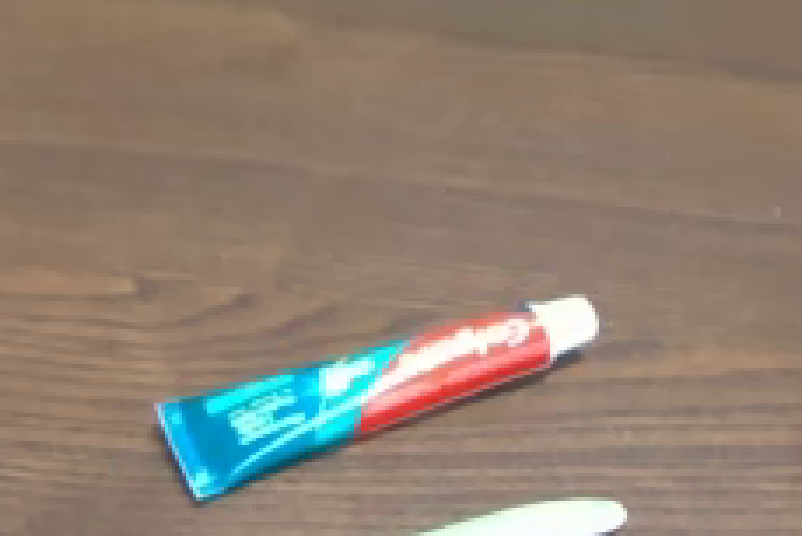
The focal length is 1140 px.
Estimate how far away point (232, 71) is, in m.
0.543
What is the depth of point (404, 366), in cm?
35.1
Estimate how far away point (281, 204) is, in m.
0.452
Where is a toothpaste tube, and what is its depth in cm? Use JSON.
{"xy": [246, 429], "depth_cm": 32.7}
